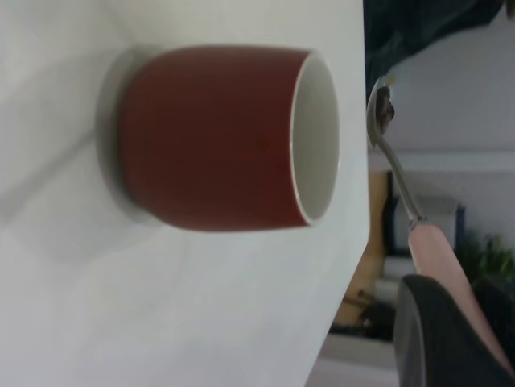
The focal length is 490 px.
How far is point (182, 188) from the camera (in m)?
0.222
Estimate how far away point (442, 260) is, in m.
0.128
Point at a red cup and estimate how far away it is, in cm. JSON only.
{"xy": [226, 137], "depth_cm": 20.4}
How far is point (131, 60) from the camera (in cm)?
24.6
